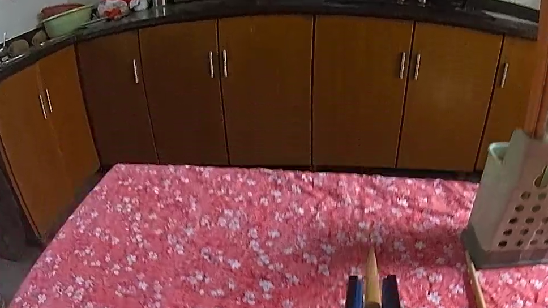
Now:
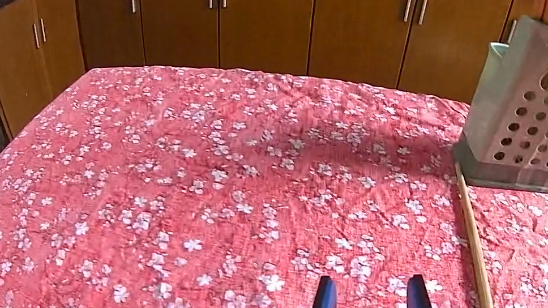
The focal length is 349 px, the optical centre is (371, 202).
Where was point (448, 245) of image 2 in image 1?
out of view
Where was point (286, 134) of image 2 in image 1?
[317, 239]
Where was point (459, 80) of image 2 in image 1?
[458, 128]
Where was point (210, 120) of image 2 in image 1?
[246, 228]
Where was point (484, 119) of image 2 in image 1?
[488, 215]
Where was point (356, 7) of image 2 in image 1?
[353, 68]
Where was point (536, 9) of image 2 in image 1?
[529, 123]
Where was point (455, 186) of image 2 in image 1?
[466, 273]
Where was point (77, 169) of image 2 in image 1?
[129, 279]
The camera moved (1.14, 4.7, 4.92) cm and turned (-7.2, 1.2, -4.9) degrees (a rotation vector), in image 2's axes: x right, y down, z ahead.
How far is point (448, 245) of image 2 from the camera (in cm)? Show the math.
Match in image 1: out of view, so can't triangulate
Depth ≈ 22.8 cm
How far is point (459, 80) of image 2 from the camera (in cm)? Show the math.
Match in image 1: (458, 128)
Lens distortion: too large to triangulate
Depth ≈ 140.7 cm
